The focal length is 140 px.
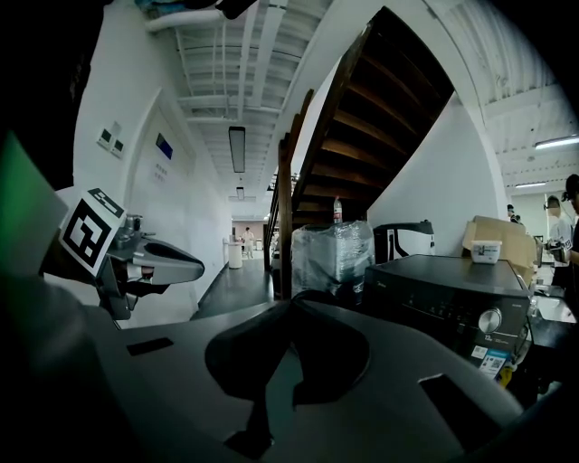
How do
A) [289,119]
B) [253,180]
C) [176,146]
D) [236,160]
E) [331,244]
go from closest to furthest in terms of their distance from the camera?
1. [331,244]
2. [176,146]
3. [289,119]
4. [236,160]
5. [253,180]

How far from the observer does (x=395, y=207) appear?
5.186 feet

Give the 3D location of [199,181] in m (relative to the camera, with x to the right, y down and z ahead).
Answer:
(-1.430, -0.797, 1.815)

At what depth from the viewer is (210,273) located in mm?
2322

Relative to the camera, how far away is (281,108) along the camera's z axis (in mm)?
1192

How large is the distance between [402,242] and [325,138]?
1.20 meters

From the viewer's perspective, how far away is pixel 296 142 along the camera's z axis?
140.8 cm

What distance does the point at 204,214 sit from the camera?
7.063ft

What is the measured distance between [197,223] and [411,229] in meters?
2.65

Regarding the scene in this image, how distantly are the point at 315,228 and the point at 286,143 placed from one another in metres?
1.46

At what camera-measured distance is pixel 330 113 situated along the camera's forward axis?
0.86 metres

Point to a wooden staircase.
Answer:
(362,108)

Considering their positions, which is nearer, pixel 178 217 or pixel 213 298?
pixel 178 217

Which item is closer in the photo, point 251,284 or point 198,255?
point 198,255

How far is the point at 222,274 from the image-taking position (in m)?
3.14

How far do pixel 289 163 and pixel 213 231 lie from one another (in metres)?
2.09

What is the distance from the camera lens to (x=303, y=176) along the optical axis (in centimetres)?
138.4

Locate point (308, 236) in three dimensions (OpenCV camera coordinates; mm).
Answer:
(133, 30, 1054)
